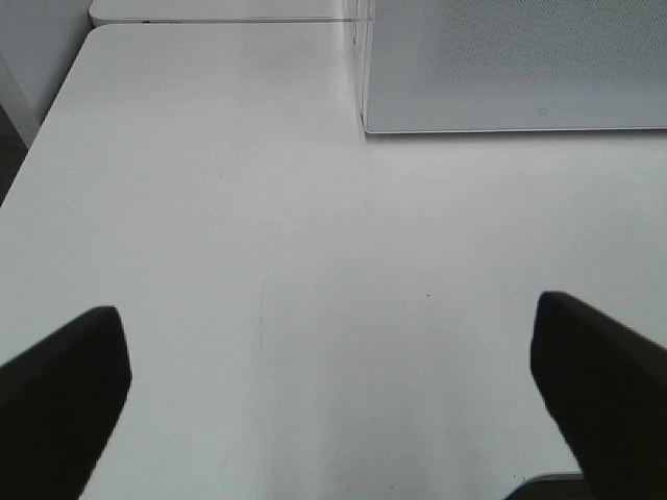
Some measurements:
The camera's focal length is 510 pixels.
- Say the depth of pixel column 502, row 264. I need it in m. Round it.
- Pixel column 502, row 264 sits 0.44 meters from the camera.
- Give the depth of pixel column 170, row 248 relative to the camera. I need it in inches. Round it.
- Measured from the camera, pixel column 170, row 248 is 18 inches away.
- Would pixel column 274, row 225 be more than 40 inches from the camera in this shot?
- no
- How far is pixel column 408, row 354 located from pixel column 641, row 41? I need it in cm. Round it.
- Between pixel column 408, row 354 and pixel column 641, row 41, the distance is 35 centimeters.
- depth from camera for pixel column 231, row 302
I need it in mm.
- Measured from the camera, pixel column 231, row 302 is 415 millimeters away.
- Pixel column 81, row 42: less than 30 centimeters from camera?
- no
